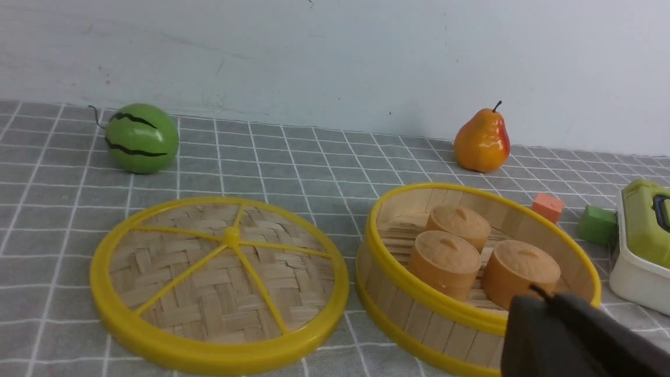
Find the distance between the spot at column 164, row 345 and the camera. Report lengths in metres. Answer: 0.376
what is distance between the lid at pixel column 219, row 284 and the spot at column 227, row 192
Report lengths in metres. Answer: 0.190
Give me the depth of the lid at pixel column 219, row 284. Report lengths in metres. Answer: 0.422
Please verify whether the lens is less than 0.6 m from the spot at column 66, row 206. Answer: Yes
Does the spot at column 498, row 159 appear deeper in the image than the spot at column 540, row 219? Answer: Yes
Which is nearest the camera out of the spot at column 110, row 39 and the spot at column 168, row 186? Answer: spot at column 168, row 186
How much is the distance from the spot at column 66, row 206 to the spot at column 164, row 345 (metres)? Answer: 0.220
